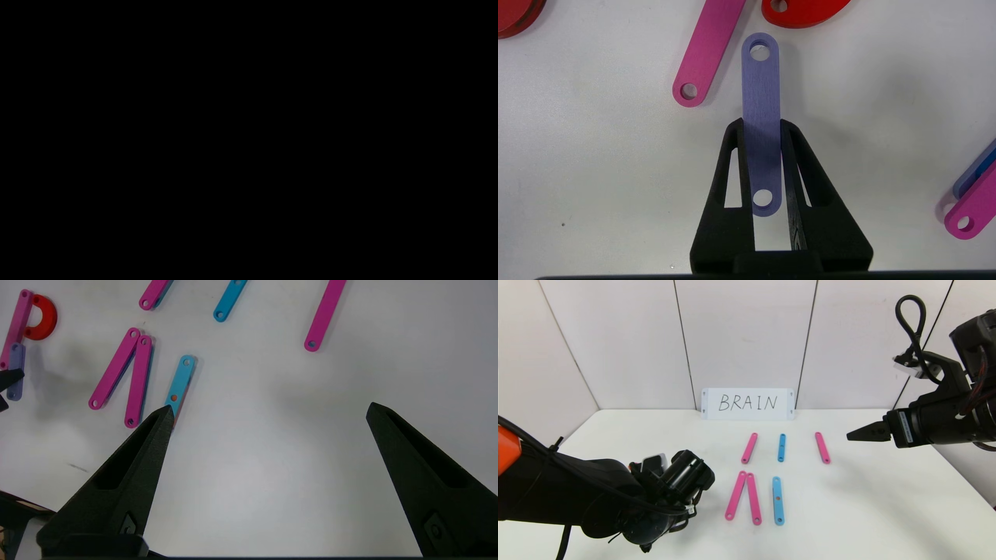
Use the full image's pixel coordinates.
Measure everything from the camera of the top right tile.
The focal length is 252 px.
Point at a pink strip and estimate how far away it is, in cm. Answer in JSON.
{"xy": [708, 51], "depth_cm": 12.9}
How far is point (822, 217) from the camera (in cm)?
7.6
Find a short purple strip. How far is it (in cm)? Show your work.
Position in the image: (760, 117)
Edges: (759, 32), (763, 216)
Size in pixels = sqrt((763 - 759)^2 + (216 - 32)^2) = 184 px
Actual size ≈ 8.6 cm
Depth = focal length * actual size / size in pixels = 252 * 8.6 / 184 = 11.8 cm
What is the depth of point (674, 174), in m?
0.145
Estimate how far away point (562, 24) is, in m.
0.132
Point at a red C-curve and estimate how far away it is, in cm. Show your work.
Position in the image: (801, 12)
Edges: (762, 14), (835, 14)
Size in pixels = 835 - 762 = 73 px
Actual size ≈ 3.7 cm
Depth = focal length * actual size / size in pixels = 252 * 3.7 / 73 = 12.8 cm
